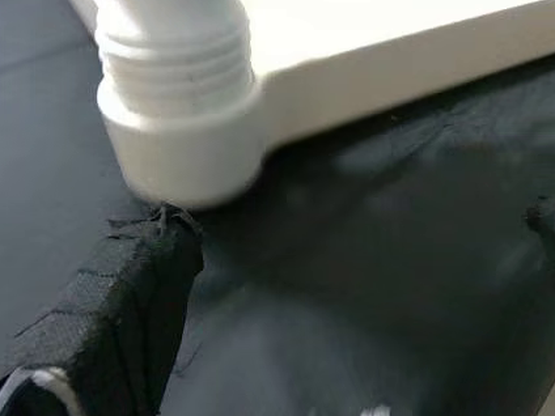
### What's the distance from my viewpoint to the surface at (x=454, y=20)?
20.5 cm

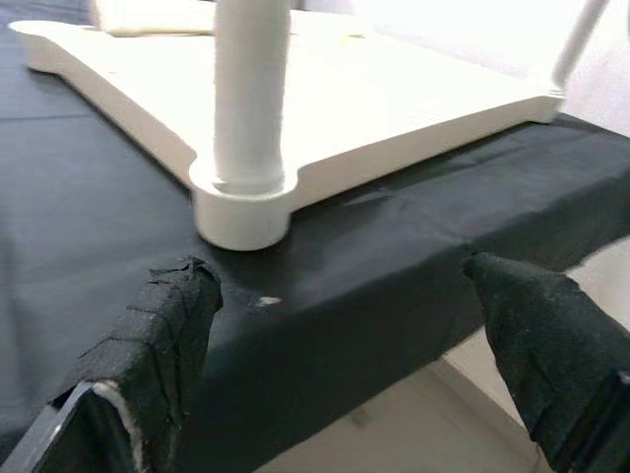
### What's the distance from my viewpoint to the surface at (x=181, y=277)?
8.5 cm

